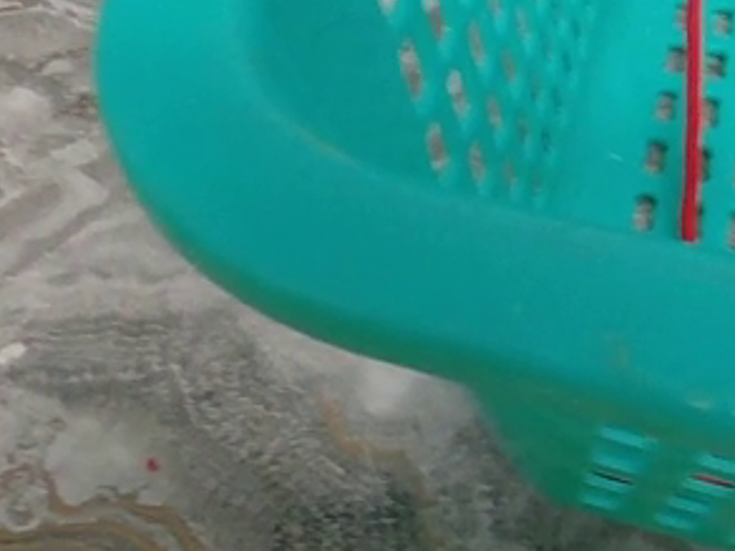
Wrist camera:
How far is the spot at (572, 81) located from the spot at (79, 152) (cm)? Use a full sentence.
The vector from the spot at (572, 81) to the spot at (79, 152) has a length of 10.8 centimeters.
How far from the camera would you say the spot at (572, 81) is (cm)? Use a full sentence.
The estimated depth of the spot at (572, 81) from the camera is 20.3 centimeters.
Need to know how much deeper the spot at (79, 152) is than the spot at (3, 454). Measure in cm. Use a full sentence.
The front-to-back separation from the spot at (3, 454) back to the spot at (79, 152) is 4.2 centimeters.
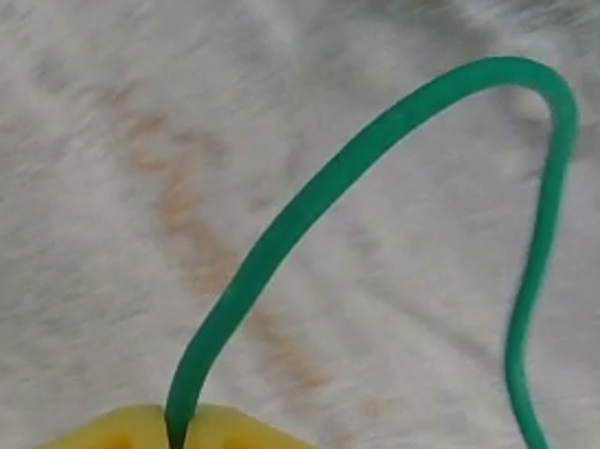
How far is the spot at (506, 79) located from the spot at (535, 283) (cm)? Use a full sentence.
The vector from the spot at (506, 79) to the spot at (535, 283) has a length of 4.5 centimeters.
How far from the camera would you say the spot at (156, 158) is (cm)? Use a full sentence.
The estimated depth of the spot at (156, 158) from the camera is 16.6 centimeters.
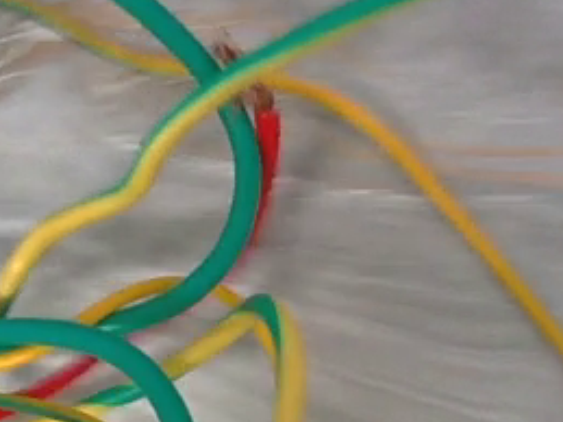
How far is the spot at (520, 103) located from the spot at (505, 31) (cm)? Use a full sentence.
The vector from the spot at (520, 103) to the spot at (505, 31) has a length of 0.9 centimeters.
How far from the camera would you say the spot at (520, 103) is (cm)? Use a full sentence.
The estimated depth of the spot at (520, 103) from the camera is 11.1 centimeters.
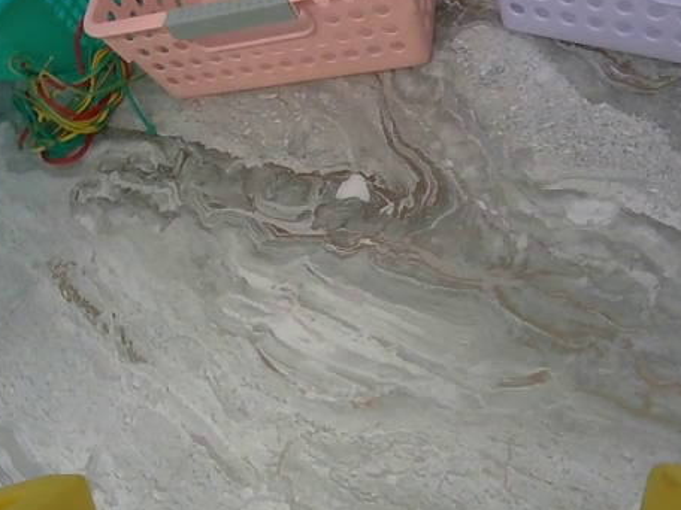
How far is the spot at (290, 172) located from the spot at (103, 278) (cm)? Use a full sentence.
The vector from the spot at (290, 172) to the spot at (103, 278) has a length of 14.4 centimeters.
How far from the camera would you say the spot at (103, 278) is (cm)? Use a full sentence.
The estimated depth of the spot at (103, 278) from the camera is 39.2 centimeters.
